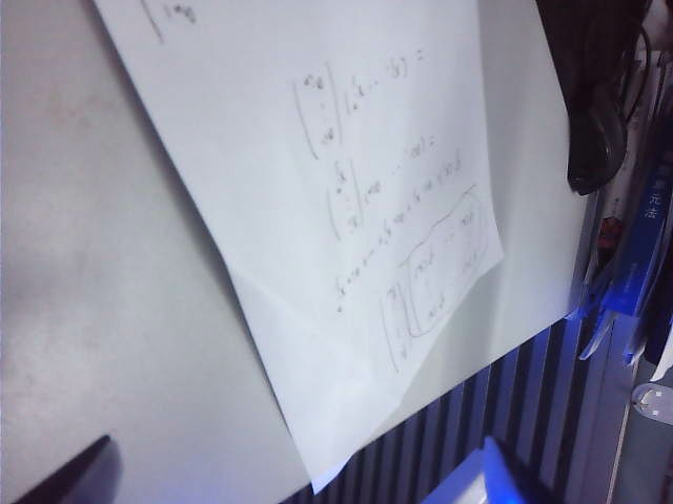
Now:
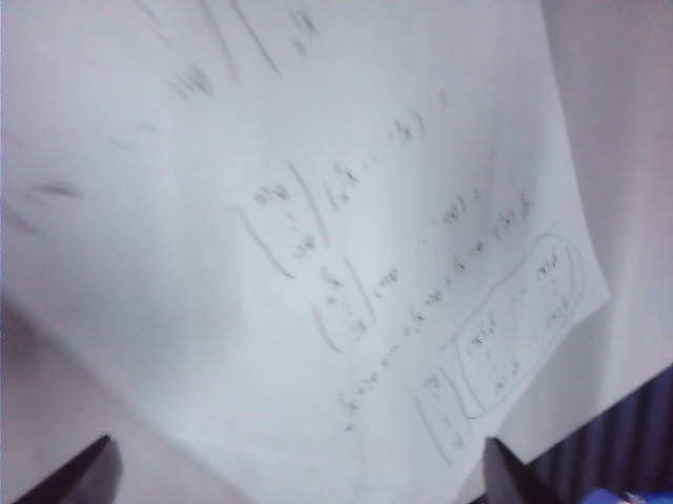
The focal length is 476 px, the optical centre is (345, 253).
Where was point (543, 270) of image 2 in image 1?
[464, 222]
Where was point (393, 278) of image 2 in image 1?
[377, 190]
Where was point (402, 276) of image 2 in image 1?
[382, 190]
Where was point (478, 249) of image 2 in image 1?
[429, 187]
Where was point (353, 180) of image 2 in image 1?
[362, 95]
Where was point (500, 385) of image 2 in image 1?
[431, 314]
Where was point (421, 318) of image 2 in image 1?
[390, 233]
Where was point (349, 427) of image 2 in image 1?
[339, 310]
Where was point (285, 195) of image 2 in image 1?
[321, 87]
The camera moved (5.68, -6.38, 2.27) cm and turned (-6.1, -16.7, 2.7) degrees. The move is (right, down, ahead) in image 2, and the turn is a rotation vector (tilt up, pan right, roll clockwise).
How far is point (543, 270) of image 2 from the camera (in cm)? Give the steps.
In image 1: (464, 222)
Lens distortion: small
With the camera's turn undone = (464, 222) rotated by (6.1, 16.7, -2.7) degrees = (628, 153)
Parallax in y = 153 − 270 = -117 px
Pixels from centre = 153 − 253 = -100 px
Depth = (focal length × move down − pixels from centre × move ahead) ÷ parallax = (476 × (-6.38) − (-100) × 2.27) ÷ (-117) = (-3036.88 − (-227)) ÷ (-117) = -2809.88 ÷ (-117) = 24.0 cm
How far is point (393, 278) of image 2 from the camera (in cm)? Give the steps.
In image 1: (377, 190)
Lens distortion: small
With the camera's turn undone = (377, 190) rotated by (6.1, 16.7, -2.7) degrees = (521, 126)
Parallax in y = 126 − 278 = -152 px
Pixels from centre = 126 − 253 = -127 px
Depth = (focal length × move down − pixels from centre × move ahead) ÷ parallax = (476 × (-6.38) − (-127) × 2.27) ÷ (-152) = (-3036.88 − (-288.29)) ÷ (-152) = -2748.59 ÷ (-152) = 18.1 cm
